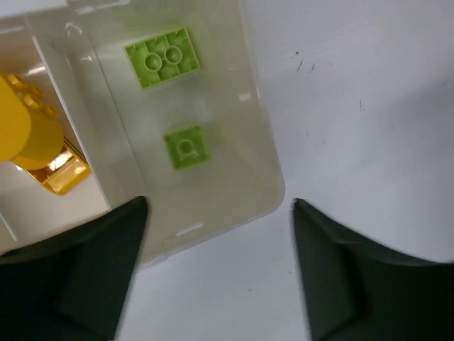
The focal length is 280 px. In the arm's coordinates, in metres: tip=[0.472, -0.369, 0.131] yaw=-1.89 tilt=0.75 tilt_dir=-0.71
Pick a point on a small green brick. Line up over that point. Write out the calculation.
Small green brick: pixel (185, 145)
Where the gripper would land: (181, 170)
Error right in the picture ~ 0.003 m
Error up in the picture ~ 0.022 m
Picture right, in the arm's axes = (cos(yaw), sin(yaw)) = (cos(-1.89), sin(-1.89)) = (-0.314, -0.949)
Picture up, in the arm's axes = (-sin(yaw), cos(yaw)) = (0.949, -0.314)
Move = error right * picture right + error up * picture up = 0.003 * (-0.314, -0.949) + 0.022 * (0.949, -0.314) = (0.020, -0.010) m
Goal = tip + move = (0.472, -0.369) + (0.020, -0.010) = (0.492, -0.379) m
Length of the move = sqrt(0.020**2 + (-0.010)**2) = 0.022 m
Lined up already (within 0.02 m)? 0.022 >= 0.02, so no
